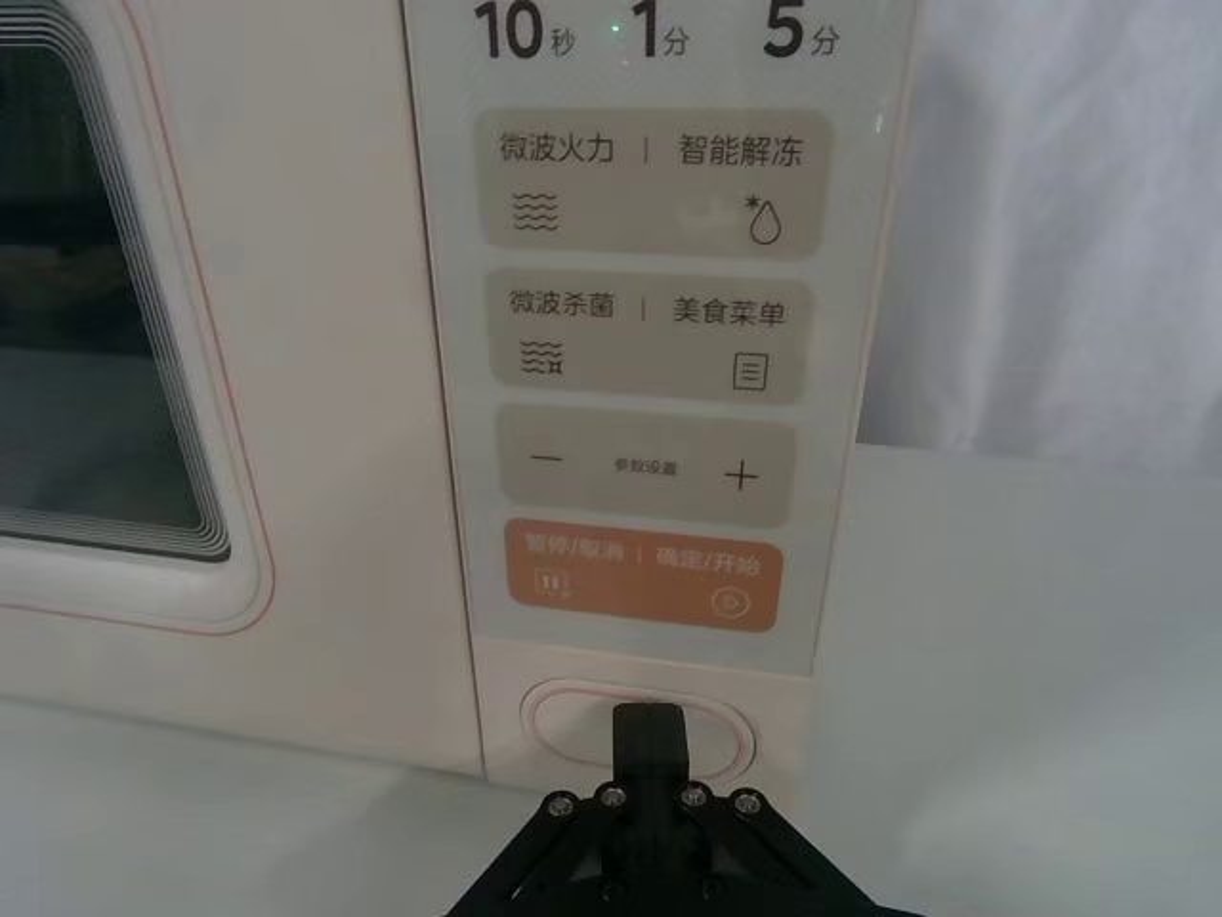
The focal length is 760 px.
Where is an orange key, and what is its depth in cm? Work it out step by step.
Position in the image: (640, 575)
Edges: (506, 559), (779, 590)
Size in pixels = sqrt((779 - 506)^2 + (590 - 559)^2) = 275 px
True size: about 5.9 cm
Distance from the camera = focal length * true size / size in pixels = 760 * 5.9 / 275 = 16.3 cm
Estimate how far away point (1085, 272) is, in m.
0.420
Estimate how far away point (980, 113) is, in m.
0.399
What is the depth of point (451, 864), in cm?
19.6
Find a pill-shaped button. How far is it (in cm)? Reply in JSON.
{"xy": [564, 723], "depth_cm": 18.6}
